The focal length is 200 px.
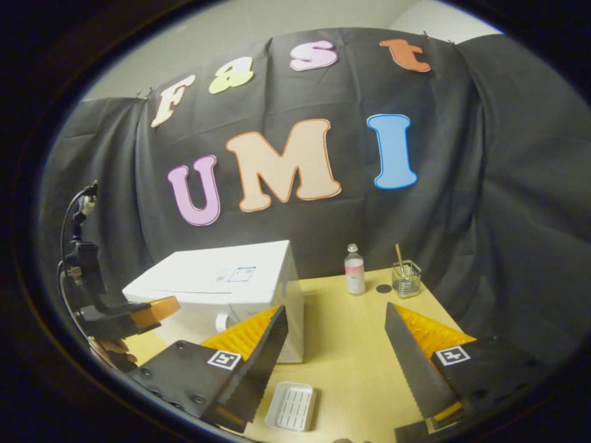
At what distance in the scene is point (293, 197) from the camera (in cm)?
66.6

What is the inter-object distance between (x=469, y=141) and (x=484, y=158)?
0.327ft

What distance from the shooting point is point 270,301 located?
0.28m

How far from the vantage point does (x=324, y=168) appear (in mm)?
621

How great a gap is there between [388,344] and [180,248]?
0.92 metres

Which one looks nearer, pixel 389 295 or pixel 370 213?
pixel 389 295

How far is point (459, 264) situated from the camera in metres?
0.62

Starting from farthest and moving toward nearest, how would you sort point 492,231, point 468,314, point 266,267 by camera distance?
point 468,314 > point 492,231 > point 266,267

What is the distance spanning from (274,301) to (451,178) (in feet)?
2.38

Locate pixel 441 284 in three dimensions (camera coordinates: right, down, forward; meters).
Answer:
(0.650, 0.331, 0.670)

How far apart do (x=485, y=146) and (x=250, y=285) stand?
0.94 m

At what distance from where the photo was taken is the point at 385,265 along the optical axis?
2.242 ft

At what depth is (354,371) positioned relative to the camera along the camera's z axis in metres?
0.29

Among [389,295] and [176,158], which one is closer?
[389,295]

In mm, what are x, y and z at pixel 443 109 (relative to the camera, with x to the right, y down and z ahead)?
(520, -500, 464)

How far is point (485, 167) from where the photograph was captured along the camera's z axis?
46.6 cm

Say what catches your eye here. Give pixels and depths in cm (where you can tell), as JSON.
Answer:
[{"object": "stick", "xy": [399, 257], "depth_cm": 56.5}, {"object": "microwave", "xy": [228, 277], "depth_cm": 37.5}, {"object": "small bottle", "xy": [355, 269], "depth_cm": 56.6}, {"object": "small white ribbed tray", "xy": [291, 406]}, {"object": "dark cap", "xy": [383, 288], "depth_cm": 58.4}]

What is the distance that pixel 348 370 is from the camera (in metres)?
0.30
